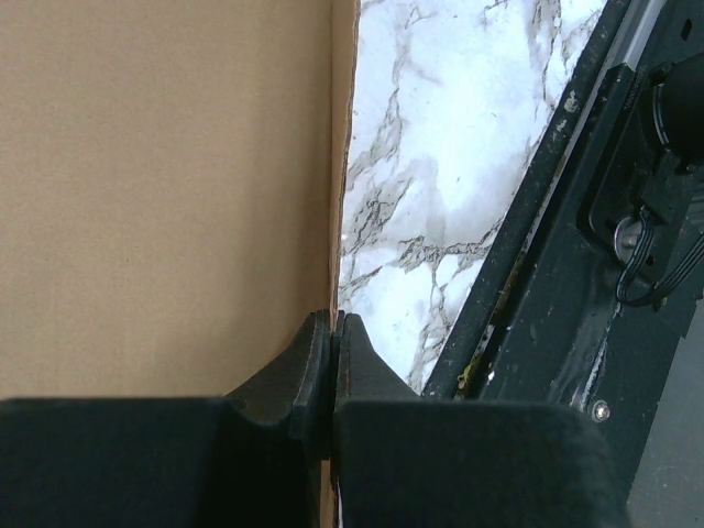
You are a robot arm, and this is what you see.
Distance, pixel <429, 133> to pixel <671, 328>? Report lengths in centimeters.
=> The distance is about 19.9 centimeters.
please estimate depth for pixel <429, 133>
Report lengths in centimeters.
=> 20.4 centimeters or so.
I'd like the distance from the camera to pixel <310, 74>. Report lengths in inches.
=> Somewhere near 7.2 inches.
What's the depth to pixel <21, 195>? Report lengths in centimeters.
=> It's about 14.1 centimeters away.
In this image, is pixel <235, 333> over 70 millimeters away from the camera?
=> yes
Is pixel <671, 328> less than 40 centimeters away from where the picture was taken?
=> yes
